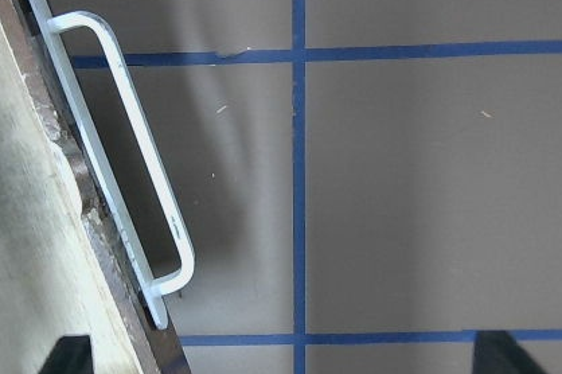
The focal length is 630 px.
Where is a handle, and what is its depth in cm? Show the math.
Location: (54, 26)
Endpoints: (70, 13), (174, 289)
Size in pixels = √((174 − 70)² + (289 − 13)²) = 295 px
Physical size ≈ 16.3 cm
Depth = focal length × physical size / size in pixels = 630 × 16.3 / 295 = 34.8 cm
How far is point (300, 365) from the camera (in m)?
0.54
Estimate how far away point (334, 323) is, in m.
0.53
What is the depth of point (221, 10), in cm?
47.8
